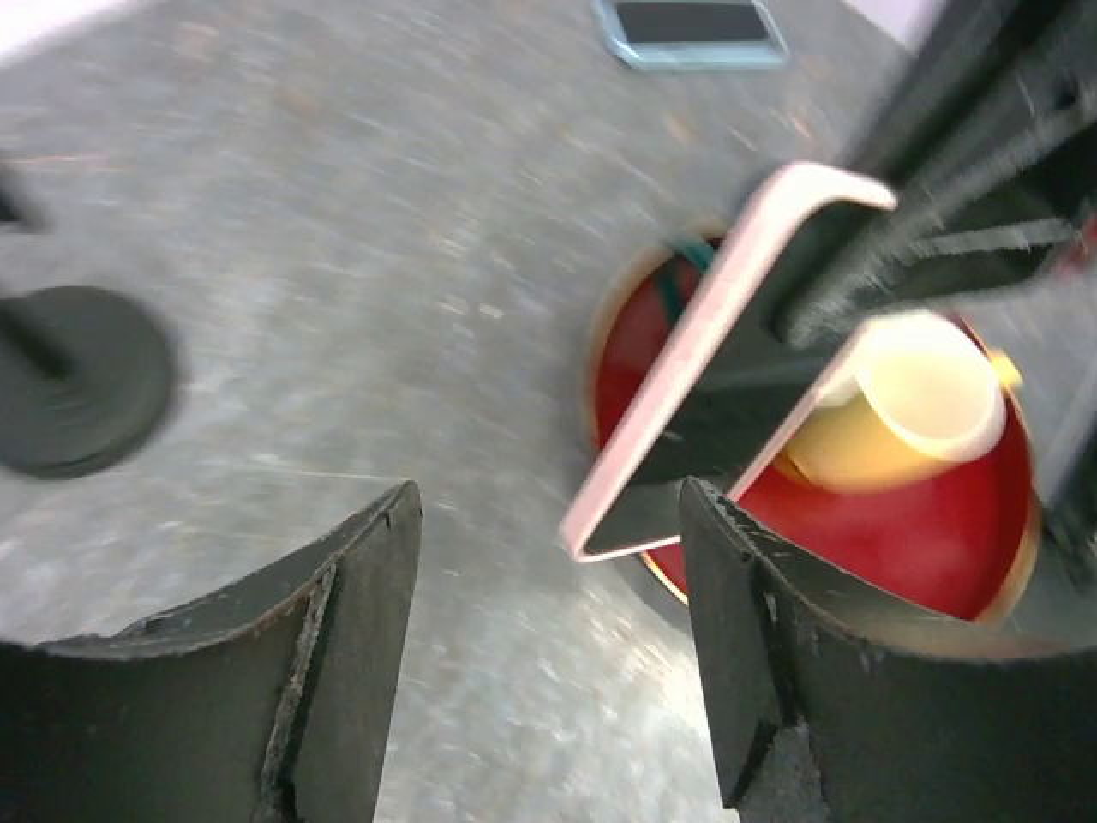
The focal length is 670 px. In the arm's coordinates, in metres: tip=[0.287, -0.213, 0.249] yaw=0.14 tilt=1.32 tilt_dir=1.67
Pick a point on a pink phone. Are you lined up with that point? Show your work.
Pink phone: pixel (623, 513)
Spot straight below the gripper: (486, 632)
Error right in the picture ≈ 0.035 m
Error up in the picture ≈ 0.019 m
Picture right, in the arm's axes = (cos(yaw), sin(yaw)) = (cos(0.14), sin(0.14)) = (0.990, 0.140)
Picture up, in the arm's axes = (-sin(yaw), cos(yaw)) = (-0.140, 0.990)
Move = error right · picture right + error up · picture up = 0.035 · (0.990, 0.140) + 0.019 · (-0.140, 0.990) = (0.032, 0.024) m
New position = tip + move = (0.287, -0.213) + (0.032, 0.024) = (0.319, -0.189) m
Distance to move = √(0.032² + 0.024²) = 0.040 m
Lined up (within 0.02 m)? 0.040 ≥ 0.02, so no
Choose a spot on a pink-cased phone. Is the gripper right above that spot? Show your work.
Pink-cased phone: pixel (797, 189)
Spot straight below the gripper: (486, 632)
Error right in the picture ≈ 0.054 m
Error up in the picture ≈ 0.069 m
Picture right, in the arm's axes = (cos(yaw), sin(yaw)) = (cos(0.14), sin(0.14)) = (0.990, 0.140)
Picture up, in the arm's axes = (-sin(yaw), cos(yaw)) = (-0.140, 0.990)
Move = error right · picture right + error up · picture up = 0.054 · (0.990, 0.140) + 0.069 · (-0.140, 0.990) = (0.044, 0.076) m
New position = tip + move = (0.287, -0.213) + (0.044, 0.076) = (0.331, -0.137) m
Distance to move = √(0.044² + 0.076²) = 0.088 m
Lined up (within 0.02 m)? 0.088 ≥ 0.02, so no
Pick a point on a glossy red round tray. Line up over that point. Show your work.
Glossy red round tray: pixel (947, 540)
Spot straight below the gripper: (486, 632)
Error right in the picture ≈ 0.292 m
Error up in the picture ≈ 0.061 m
Picture right, in the arm's axes = (cos(yaw), sin(yaw)) = (cos(0.14), sin(0.14)) = (0.990, 0.140)
Picture up, in the arm's axes = (-sin(yaw), cos(yaw)) = (-0.140, 0.990)
Move = error right · picture right + error up · picture up = 0.292 · (0.990, 0.140) + 0.061 · (-0.140, 0.990) = (0.281, 0.101) m
New position = tip + move = (0.287, -0.213) + (0.281, 0.101) = (0.568, -0.112) m
Distance to move = √(0.281² + 0.101²) = 0.299 m
Lined up before moving (within 0.02 m)? 0.299 ≥ 0.02, so no
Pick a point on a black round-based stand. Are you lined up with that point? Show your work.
Black round-based stand: pixel (86, 359)
Spot straight below the gripper: (486, 632)
Error right in the picture ≈ -0.223 m
Error up in the picture ≈ 0.131 m
Picture right, in the arm's axes = (cos(yaw), sin(yaw)) = (cos(0.14), sin(0.14)) = (0.990, 0.140)
Picture up, in the arm's axes = (-sin(yaw), cos(yaw)) = (-0.140, 0.990)
Move = error right · picture right + error up · picture up = -0.223 · (0.990, 0.140) + 0.131 · (-0.140, 0.990) = (-0.239, 0.098) m
New position = tip + move = (0.287, -0.213) + (-0.239, 0.098) = (0.048, -0.115) m
Distance to move = √((-0.239)² + 0.098²) = 0.258 m
Lined up (within 0.02 m)? 0.258 ≥ 0.02, so no
